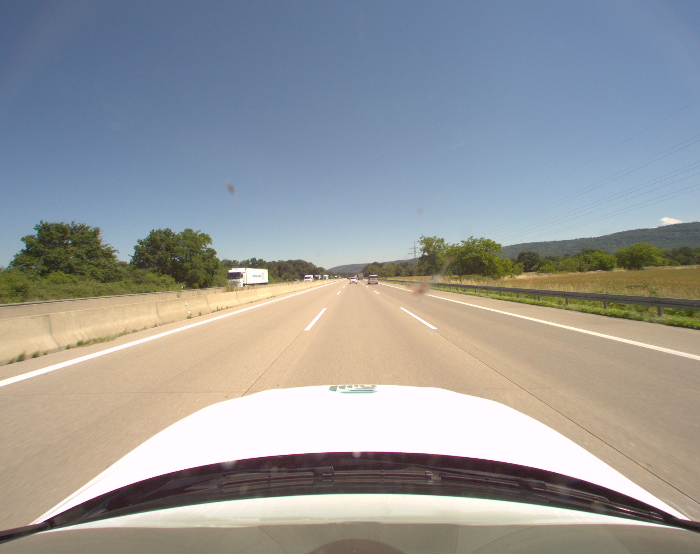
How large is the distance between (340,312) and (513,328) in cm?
669

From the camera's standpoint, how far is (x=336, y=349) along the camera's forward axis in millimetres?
6226

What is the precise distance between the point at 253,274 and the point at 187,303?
1812 inches

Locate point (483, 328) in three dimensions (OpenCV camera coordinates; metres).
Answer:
(3.83, 1.44, 8.40)

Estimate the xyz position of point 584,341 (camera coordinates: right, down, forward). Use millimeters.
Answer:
(5246, 1415, 6571)

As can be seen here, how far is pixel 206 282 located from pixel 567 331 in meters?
63.3

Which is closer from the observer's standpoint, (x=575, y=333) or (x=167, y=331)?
(x=575, y=333)

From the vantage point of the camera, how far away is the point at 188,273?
55.2 m

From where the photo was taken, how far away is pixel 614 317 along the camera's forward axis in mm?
10178

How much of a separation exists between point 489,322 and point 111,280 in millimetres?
56256

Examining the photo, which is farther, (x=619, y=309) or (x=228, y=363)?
(x=619, y=309)

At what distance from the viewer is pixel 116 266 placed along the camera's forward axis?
43.5m

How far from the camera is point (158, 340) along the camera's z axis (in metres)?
7.42

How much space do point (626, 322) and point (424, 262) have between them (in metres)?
68.3

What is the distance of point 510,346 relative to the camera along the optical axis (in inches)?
240

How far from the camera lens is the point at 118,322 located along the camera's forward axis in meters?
8.34

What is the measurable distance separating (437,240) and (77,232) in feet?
224

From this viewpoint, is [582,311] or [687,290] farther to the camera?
[687,290]

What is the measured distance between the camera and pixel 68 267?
37177 millimetres

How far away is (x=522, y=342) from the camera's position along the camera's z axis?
21.6 ft

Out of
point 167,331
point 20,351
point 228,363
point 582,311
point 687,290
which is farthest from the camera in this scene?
point 687,290

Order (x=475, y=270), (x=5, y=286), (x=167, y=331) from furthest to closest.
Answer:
(x=475, y=270) → (x=5, y=286) → (x=167, y=331)

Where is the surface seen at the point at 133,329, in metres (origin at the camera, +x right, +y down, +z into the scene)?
(-6.42, 1.53, 8.72)
